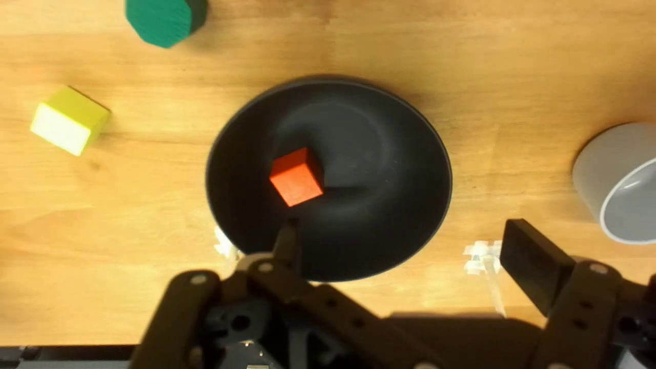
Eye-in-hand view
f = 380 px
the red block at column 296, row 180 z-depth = 28.3 centimetres
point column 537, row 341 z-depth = 7.8 centimetres
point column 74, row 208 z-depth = 35.3 centimetres
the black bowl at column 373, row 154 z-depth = 31.1 centimetres
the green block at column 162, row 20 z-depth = 22.1 centimetres
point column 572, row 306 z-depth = 9.1 centimetres
